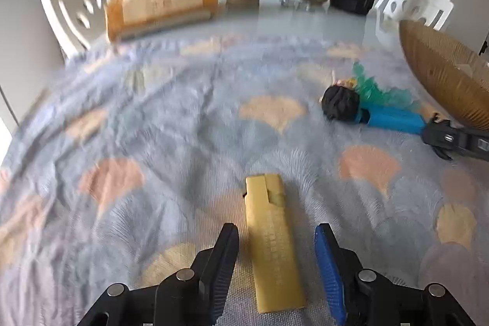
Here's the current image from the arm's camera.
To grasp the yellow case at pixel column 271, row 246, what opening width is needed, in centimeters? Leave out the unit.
2.2
